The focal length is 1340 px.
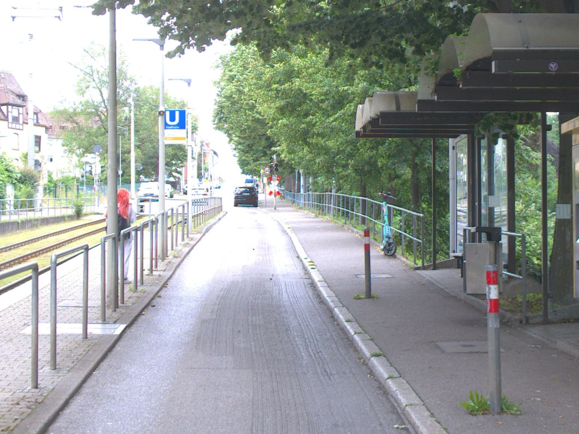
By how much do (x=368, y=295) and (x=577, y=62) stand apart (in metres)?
8.58

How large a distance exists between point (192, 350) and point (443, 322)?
333cm

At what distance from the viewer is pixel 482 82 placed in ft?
35.8

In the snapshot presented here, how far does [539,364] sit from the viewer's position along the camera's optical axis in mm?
11059

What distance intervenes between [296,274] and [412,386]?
42.2 feet

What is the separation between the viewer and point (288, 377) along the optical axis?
10.8 meters

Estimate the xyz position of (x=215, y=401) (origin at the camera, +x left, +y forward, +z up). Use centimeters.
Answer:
(53, 954, -131)

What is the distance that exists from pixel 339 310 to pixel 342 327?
2.07m

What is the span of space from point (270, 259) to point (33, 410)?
56.8 ft

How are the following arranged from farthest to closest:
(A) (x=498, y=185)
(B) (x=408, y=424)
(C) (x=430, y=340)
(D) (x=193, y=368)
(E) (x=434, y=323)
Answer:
(A) (x=498, y=185) > (E) (x=434, y=323) > (C) (x=430, y=340) > (D) (x=193, y=368) > (B) (x=408, y=424)

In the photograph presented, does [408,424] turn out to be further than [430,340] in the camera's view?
No

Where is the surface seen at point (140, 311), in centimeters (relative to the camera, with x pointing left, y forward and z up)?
(177, 1585, -112)

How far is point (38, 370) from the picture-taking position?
1079 cm

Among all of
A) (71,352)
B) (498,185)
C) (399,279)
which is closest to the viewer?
(71,352)

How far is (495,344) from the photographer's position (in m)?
12.5

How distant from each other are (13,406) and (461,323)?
6.58 metres

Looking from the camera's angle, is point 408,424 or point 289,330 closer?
point 408,424

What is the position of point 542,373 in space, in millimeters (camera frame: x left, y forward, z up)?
(-1990, 10546, -1222)

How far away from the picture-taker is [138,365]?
11.5m

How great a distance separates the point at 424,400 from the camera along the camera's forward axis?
9.48m

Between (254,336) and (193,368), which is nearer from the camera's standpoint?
(193,368)

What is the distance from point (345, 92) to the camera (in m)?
30.9

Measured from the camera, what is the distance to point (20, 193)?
6802 cm
